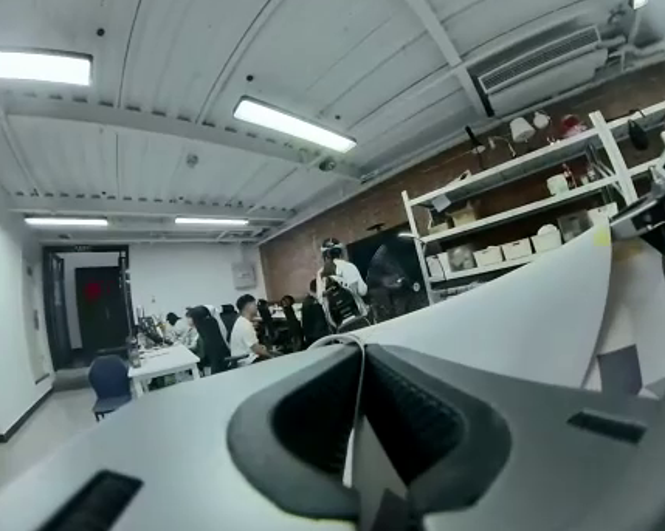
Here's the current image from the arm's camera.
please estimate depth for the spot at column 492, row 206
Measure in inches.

About 86.9 inches.

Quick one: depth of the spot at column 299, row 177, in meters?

Maybe 3.433 meters.

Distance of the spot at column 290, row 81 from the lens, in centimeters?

The camera is 158.5 centimeters from the spot at column 290, row 81.

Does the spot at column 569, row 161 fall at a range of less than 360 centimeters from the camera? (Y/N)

Y

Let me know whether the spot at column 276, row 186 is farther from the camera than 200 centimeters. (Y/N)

Y

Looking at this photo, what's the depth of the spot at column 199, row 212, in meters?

It's roughly 3.650 meters from the lens.

